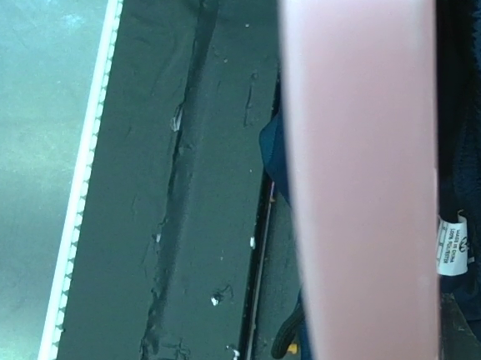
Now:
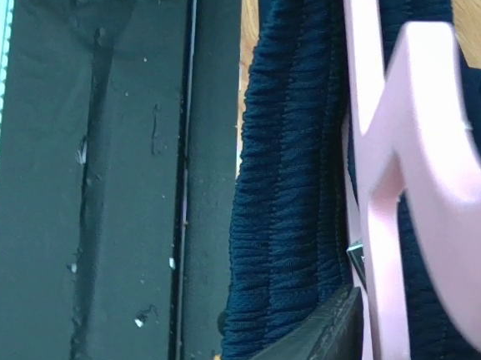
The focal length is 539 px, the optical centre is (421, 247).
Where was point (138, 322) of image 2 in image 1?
[214, 301]
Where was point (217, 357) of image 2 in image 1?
[292, 347]
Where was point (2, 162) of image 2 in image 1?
[104, 125]
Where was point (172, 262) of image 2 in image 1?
[252, 242]
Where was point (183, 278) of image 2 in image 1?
[264, 259]
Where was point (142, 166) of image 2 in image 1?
[234, 137]
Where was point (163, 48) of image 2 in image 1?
[266, 14]
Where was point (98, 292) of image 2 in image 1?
[179, 265]
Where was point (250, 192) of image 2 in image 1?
moved
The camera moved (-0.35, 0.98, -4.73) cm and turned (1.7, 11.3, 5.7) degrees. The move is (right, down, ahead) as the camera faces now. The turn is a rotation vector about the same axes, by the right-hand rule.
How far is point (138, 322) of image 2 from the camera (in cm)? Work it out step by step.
In image 1: (214, 301)
Lens distortion: small
Corrected for the turn = (214, 301) rotated by (-1.7, -11.3, -5.7) degrees = (87, 352)
Shift in x = 87 - 138 = -51 px
Pixels from centre = 87 - 421 = -334 px
Depth = (focal length * move right - pixels from centre * move ahead) / shift = (539 * (-0.35) - (-334) * (-4.73)) / (-51) = (-188.65 - 1579.82) / (-51) = -1768.47 / (-51) = 34.7 cm
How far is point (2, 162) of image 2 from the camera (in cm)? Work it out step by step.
In image 1: (104, 125)
Lens distortion: too large to triangulate
Estimated depth ≈ 35.9 cm
